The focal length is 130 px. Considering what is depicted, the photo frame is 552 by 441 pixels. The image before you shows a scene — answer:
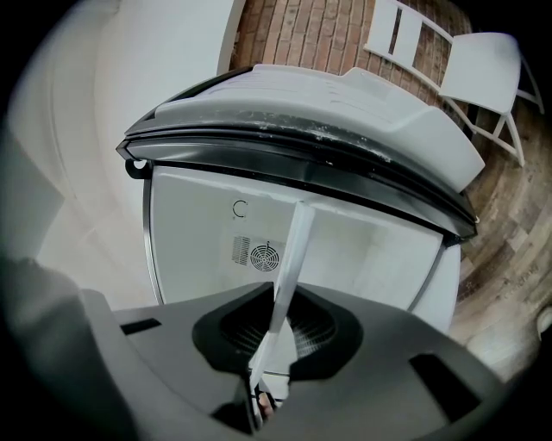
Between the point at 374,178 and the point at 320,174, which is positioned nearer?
the point at 374,178

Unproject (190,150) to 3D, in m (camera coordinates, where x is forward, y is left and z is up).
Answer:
(0.084, 0.070, 0.054)

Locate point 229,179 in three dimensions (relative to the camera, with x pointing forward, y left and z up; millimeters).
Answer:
(118, 47, 38)

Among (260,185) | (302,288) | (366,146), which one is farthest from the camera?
(260,185)

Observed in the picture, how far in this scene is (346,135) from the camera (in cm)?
6.7

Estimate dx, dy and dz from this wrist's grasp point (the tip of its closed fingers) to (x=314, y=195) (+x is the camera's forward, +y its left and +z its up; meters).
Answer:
(0.017, -0.041, 0.075)

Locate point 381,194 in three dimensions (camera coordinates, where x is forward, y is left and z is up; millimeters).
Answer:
(79, -74, 18)

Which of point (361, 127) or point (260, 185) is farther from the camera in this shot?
point (260, 185)

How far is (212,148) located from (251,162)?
0.099 feet

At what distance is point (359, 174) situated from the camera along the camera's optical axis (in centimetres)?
7.3

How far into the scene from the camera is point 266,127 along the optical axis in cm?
6.9

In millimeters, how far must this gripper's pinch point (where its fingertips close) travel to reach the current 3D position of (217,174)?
110

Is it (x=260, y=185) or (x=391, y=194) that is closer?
(x=391, y=194)

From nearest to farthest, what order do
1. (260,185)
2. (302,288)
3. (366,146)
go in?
(366,146) < (302,288) < (260,185)

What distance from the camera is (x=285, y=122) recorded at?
0.068 m

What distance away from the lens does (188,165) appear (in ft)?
0.384

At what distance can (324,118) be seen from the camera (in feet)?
0.230

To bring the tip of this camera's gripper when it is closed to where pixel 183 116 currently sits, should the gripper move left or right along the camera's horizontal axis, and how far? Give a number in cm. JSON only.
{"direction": "left", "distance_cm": 6.8}

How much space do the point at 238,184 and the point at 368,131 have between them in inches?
4.66

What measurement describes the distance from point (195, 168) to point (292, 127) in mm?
108

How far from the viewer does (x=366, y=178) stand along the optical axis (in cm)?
7.2

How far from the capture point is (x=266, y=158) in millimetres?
81

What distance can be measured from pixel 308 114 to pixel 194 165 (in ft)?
0.383

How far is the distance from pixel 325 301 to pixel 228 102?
0.152 m

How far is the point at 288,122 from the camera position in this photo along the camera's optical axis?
0.225ft

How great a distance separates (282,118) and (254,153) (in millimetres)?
29
